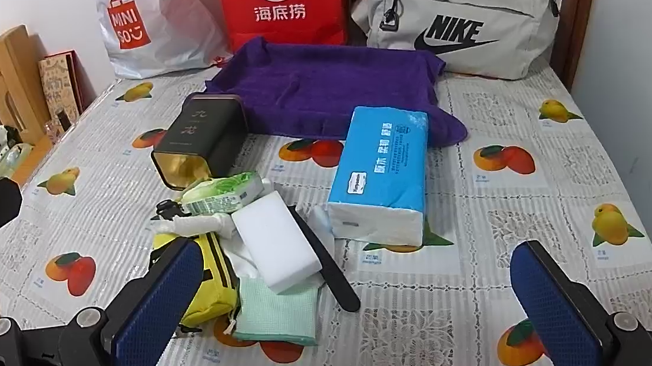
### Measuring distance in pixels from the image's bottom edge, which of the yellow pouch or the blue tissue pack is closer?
The yellow pouch.

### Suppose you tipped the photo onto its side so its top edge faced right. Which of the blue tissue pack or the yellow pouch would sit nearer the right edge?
The blue tissue pack.

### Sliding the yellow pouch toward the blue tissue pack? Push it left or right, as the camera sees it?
Right.

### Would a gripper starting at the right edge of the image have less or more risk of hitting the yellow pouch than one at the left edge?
Less.

